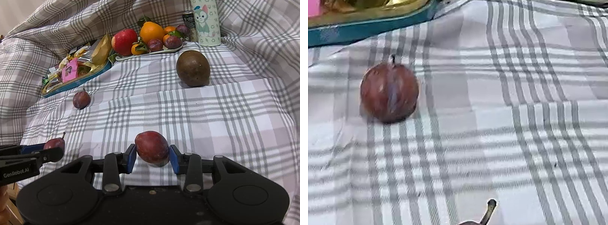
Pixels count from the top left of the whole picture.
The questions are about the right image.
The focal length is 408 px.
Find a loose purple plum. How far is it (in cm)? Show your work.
Position in the image: (389, 89)
Opposite edges: (389, 61), (389, 123)
Span in pixels = 123 - 61 = 62 px
Real span: about 4.2 cm
Distance from the camera = focal length * real span / span in pixels = 408 * 4.2 / 62 = 27.6 cm
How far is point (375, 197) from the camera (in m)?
0.240
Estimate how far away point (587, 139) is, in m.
0.274
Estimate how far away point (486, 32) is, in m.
0.332
